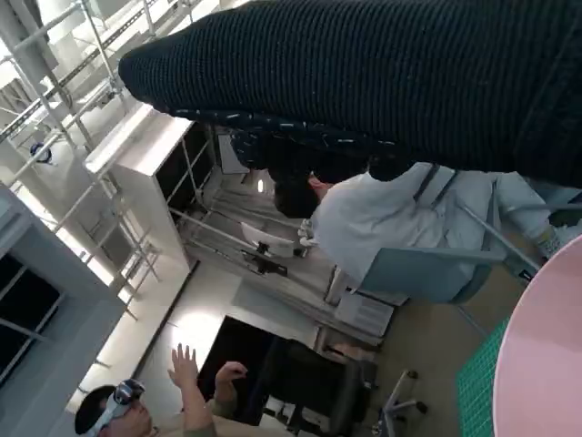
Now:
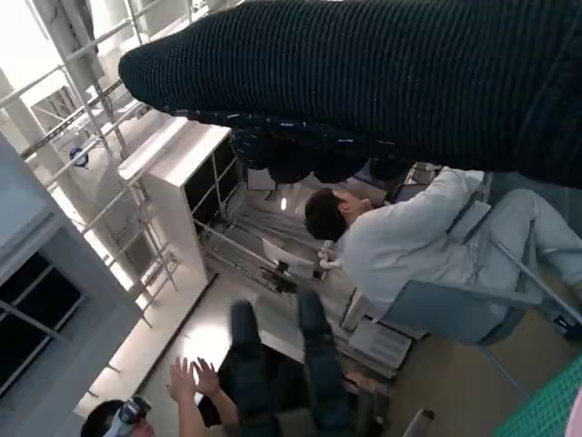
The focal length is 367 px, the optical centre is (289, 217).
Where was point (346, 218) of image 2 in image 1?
[317, 192]
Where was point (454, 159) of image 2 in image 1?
on the gripper
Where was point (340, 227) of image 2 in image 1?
[312, 202]
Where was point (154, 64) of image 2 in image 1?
on the gripper
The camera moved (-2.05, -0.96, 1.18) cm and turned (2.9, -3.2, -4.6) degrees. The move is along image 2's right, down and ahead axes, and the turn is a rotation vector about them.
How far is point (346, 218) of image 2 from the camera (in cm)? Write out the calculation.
In image 1: (317, 192)
Lens distortion: small
Corrected for the turn = (317, 192) rotated by (-2.9, 3.2, 4.6) degrees = (339, 214)
Shift in x = 339 - 346 = -7 px, too small to triangulate
Estimated depth ≈ 118.3 cm
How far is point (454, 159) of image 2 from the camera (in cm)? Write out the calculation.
In image 1: it moves with the camera, so can't triangulate
Estimated depth ≈ 7.1 cm
